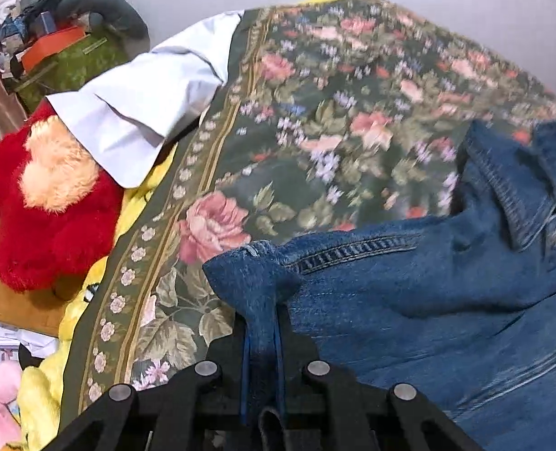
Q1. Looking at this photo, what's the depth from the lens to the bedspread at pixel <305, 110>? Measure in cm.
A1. 28.4 cm

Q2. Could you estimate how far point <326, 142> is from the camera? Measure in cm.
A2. 22.3 cm

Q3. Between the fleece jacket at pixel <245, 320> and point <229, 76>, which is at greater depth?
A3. not in the image

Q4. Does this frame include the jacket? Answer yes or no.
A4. yes

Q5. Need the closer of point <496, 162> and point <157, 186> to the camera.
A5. point <496, 162>

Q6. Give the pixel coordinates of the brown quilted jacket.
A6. not found

